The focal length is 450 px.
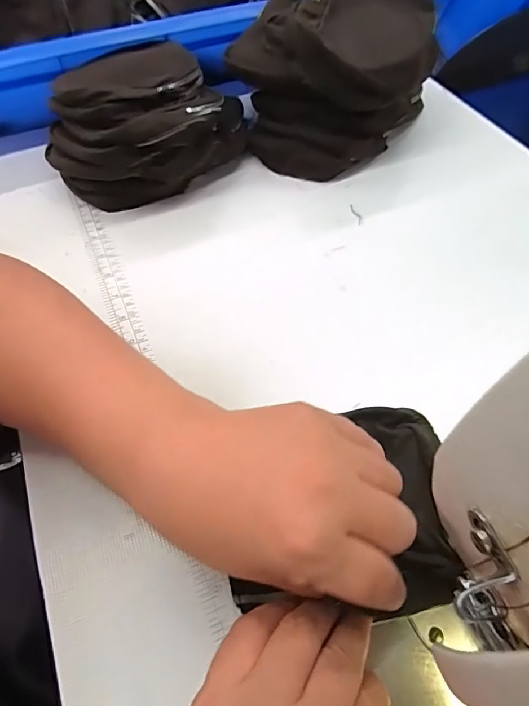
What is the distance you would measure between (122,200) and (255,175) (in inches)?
5.28

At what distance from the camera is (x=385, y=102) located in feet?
1.400

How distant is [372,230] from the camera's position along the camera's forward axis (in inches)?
16.12

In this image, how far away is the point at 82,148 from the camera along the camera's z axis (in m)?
0.391

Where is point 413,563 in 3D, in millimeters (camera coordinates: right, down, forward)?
(80, 112, 241)

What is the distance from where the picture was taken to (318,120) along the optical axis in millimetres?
434

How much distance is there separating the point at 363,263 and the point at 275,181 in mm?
131

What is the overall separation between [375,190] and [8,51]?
1.239 ft

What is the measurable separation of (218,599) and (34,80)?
0.509 metres

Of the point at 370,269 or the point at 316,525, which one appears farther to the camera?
the point at 370,269

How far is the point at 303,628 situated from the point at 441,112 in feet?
1.764

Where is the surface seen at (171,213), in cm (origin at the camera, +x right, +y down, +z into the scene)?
(-8.7, -13.3, 42.3)

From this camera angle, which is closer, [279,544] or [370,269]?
[279,544]

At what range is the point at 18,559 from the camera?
351 millimetres

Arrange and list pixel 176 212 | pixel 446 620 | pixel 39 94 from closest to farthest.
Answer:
pixel 446 620
pixel 176 212
pixel 39 94

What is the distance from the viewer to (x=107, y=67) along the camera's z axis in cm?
44.7

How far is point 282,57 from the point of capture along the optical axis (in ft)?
1.387

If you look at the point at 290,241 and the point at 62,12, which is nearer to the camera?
the point at 290,241

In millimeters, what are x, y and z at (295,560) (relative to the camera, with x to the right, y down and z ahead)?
(13, 81, 178)

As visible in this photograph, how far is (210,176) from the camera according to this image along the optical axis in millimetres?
455

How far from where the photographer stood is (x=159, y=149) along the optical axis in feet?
1.285

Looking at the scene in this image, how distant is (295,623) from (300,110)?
43.5 centimetres

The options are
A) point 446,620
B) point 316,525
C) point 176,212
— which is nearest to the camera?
point 316,525
